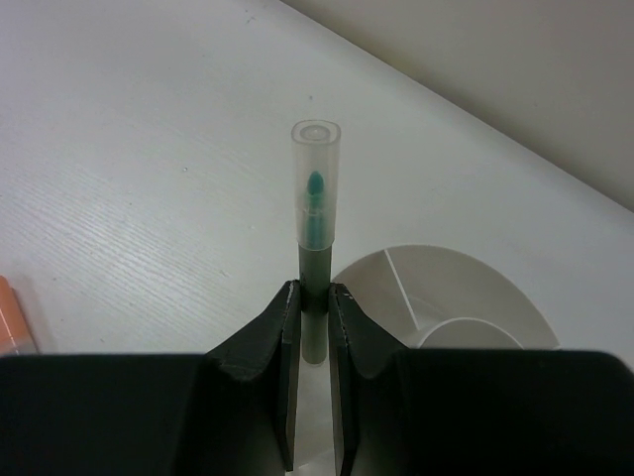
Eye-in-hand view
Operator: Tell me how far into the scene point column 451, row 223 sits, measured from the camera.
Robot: 0.333 meters
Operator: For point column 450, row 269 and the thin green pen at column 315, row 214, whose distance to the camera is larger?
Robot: point column 450, row 269
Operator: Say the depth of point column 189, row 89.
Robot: 0.322 meters
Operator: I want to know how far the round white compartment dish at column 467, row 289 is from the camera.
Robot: 0.212 meters
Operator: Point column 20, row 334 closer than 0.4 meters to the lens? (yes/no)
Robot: yes
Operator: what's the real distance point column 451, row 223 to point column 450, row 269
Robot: 0.133 meters
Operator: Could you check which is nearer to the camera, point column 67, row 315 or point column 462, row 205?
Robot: point column 67, row 315
